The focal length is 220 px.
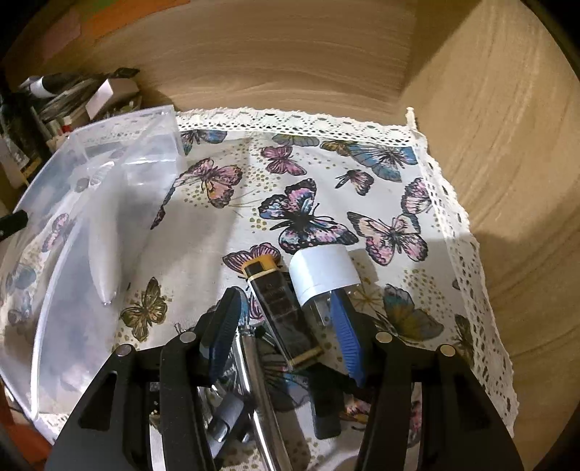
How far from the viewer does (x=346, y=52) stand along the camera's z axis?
21.8 cm

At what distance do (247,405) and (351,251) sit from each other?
12.7 cm

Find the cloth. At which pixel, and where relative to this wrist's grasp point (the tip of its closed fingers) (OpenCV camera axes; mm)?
[326, 188], offset (38, -85, 73)

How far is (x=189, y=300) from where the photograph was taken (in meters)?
0.14

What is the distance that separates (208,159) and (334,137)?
0.15m

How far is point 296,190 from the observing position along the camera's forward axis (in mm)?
201

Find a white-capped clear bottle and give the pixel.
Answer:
[322, 279]

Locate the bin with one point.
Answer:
(72, 224)

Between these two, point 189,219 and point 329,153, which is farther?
point 329,153

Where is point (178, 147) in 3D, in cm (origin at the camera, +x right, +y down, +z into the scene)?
(-10.6, -9.3, 19.2)

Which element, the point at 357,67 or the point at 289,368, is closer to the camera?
the point at 289,368

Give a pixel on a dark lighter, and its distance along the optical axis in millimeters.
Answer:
[282,311], 128 millimeters

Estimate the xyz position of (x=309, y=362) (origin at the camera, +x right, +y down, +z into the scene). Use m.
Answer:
(0.015, 0.071, 0.116)

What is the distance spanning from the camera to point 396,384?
5.1cm

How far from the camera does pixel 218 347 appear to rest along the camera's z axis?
0.07 meters

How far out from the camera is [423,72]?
174 millimetres

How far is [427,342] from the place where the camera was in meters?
0.12

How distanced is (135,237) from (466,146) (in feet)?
0.98

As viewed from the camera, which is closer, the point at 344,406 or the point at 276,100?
the point at 344,406

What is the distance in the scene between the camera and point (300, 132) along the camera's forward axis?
0.810 feet

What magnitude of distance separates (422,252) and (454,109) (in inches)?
5.69
